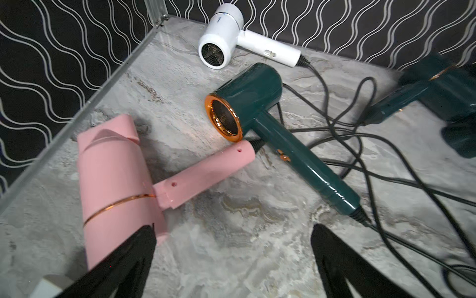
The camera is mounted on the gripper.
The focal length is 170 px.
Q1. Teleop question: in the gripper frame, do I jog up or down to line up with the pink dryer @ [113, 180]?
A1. Down.

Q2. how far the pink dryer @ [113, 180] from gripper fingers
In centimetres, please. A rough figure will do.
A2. ~14 centimeters.

